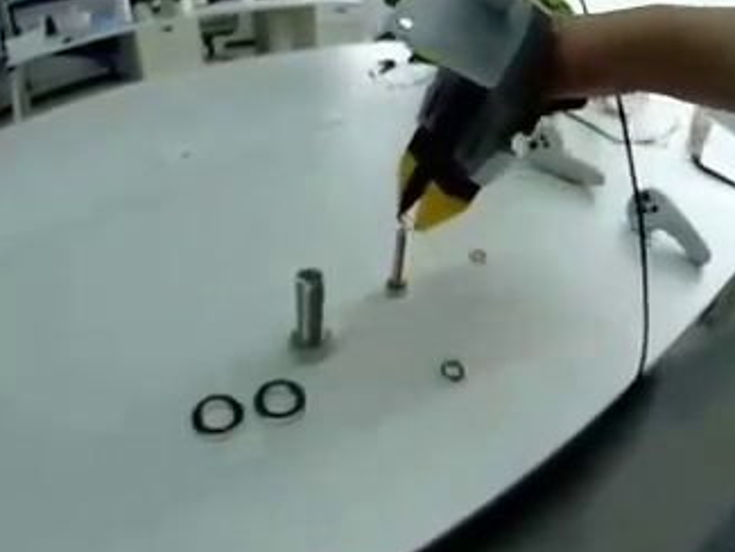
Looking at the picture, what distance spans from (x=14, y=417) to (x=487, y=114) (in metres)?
0.40

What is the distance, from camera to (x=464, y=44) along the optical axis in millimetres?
240

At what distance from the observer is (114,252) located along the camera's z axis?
0.45 m

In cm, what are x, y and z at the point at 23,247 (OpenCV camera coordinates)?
(-39.6, -5.1, 46.0)

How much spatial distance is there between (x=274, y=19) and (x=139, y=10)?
101.4 centimetres

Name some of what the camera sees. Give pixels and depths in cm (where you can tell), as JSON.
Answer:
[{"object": "white controller", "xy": [668, 222]}, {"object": "white table", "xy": [75, 265], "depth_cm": 43.2}, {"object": "thicker stud", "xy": [310, 311], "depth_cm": 33.2}, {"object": "thin threaded stud", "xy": [399, 268], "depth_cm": 41.3}]

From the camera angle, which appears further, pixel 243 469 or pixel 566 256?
pixel 566 256

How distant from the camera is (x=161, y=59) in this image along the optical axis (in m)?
2.67

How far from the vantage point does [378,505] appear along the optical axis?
26.3cm

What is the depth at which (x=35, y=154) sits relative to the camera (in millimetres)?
702

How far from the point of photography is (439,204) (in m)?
0.33

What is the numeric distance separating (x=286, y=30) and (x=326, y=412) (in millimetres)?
3691

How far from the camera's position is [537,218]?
55.9 centimetres

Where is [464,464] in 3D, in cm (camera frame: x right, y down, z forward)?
(6.7, 11.8, 29.1)

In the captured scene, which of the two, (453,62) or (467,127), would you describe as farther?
(467,127)

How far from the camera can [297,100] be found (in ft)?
2.83

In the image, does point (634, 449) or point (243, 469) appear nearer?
point (243, 469)

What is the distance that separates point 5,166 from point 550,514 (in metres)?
0.94
